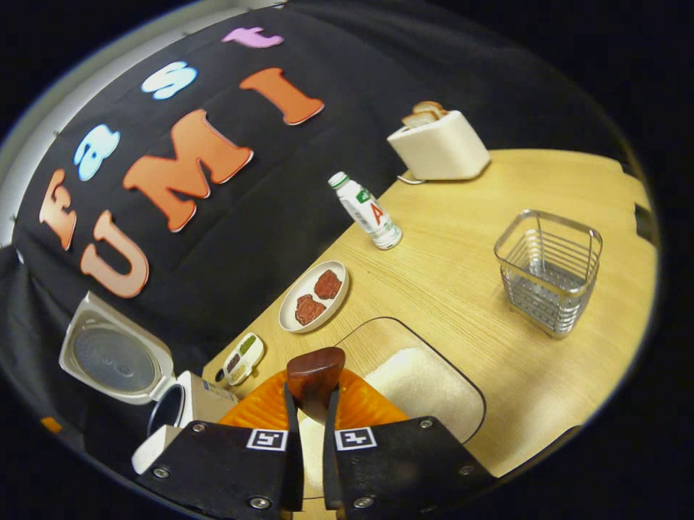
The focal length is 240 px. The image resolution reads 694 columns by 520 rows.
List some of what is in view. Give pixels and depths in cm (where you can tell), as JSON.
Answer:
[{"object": "white bottle", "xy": [365, 211], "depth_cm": 42.2}, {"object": "wooden table", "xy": [459, 289], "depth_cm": 29.2}, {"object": "rice cooker", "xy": [166, 401]}, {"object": "small divided dish", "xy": [243, 358], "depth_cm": 48.4}, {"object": "wire chopstick holder", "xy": [549, 271]}, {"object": "dark wooden spoon", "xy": [314, 372], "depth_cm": 9.4}]

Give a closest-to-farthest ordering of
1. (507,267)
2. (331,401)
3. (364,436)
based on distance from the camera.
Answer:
(364,436) < (331,401) < (507,267)

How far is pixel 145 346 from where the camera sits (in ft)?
0.91

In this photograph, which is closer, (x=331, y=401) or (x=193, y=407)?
(x=331, y=401)

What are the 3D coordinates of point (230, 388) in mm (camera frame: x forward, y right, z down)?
(439, -273, 366)

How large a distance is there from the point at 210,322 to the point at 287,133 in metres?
0.81

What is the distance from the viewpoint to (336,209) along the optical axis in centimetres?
75.6

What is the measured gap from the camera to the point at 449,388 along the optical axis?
7.72 inches

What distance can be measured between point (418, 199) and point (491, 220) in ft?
0.80

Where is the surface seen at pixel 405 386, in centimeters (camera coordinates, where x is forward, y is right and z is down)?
(23.1, 7.6, 16.7)

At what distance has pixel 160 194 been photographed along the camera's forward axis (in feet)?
1.70

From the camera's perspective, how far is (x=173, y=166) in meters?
0.51

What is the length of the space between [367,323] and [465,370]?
0.633 feet

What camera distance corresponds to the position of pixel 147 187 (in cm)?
49.0

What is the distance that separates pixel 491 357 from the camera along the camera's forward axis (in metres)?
0.19

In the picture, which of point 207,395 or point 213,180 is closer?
point 207,395

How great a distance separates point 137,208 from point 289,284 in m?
0.62

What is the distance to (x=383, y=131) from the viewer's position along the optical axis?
716 mm
